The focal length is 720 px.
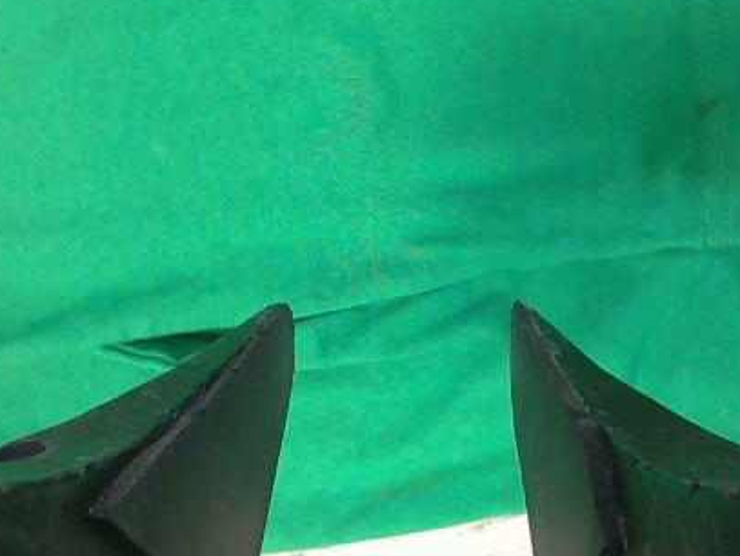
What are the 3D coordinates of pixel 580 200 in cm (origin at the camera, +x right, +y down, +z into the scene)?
(5.9, -2.1, 19.4)

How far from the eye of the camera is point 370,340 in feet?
0.739

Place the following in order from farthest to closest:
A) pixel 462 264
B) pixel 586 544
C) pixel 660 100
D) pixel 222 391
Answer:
pixel 462 264
pixel 660 100
pixel 222 391
pixel 586 544

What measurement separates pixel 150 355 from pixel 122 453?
173 millimetres

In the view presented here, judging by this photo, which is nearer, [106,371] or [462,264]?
[462,264]

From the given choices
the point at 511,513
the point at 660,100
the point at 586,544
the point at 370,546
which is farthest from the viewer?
the point at 370,546

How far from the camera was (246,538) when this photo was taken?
118mm

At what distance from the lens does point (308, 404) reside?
24.3 centimetres

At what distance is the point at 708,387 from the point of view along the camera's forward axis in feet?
0.694

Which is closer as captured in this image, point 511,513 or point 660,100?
point 660,100

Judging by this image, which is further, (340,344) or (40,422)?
(40,422)

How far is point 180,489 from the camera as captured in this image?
0.286ft

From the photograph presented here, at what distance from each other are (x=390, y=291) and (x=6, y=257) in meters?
0.124

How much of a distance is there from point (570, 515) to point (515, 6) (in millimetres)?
133

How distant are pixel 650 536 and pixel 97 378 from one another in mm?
228

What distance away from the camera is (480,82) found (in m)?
0.185

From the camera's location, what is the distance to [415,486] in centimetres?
25.2

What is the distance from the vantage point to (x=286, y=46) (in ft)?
0.624

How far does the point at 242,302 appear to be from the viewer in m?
0.228

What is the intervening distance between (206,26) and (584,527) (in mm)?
163

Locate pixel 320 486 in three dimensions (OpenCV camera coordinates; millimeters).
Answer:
(-17, 73, 258)

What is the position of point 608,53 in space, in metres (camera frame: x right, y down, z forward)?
(0.061, -0.057, 0.176)

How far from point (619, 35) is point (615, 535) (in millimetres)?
142
